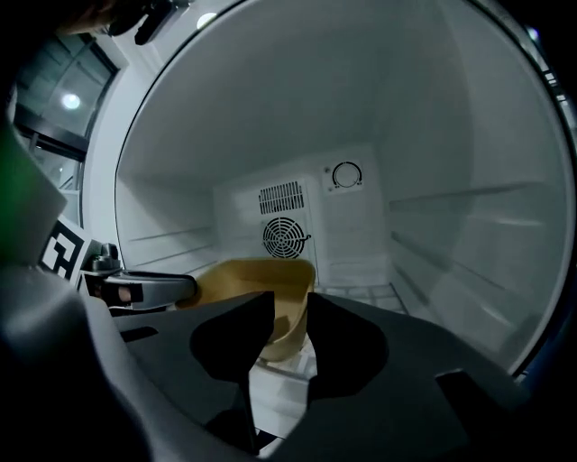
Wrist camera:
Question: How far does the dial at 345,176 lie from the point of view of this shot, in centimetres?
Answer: 19.9 cm.

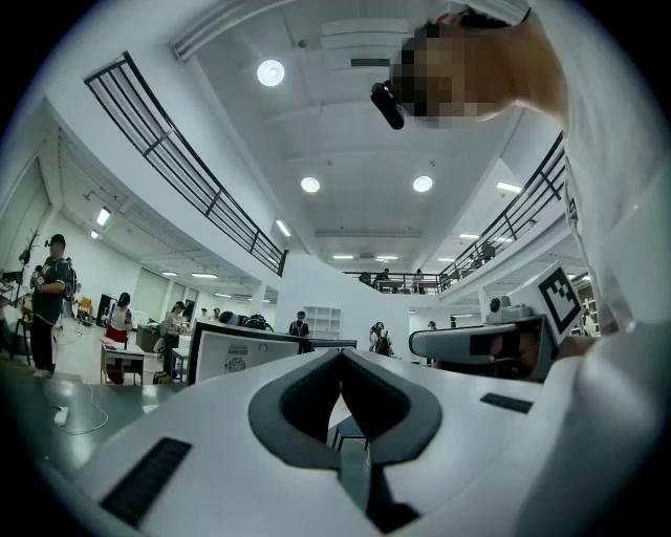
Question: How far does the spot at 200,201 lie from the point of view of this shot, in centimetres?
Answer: 223.9 cm.

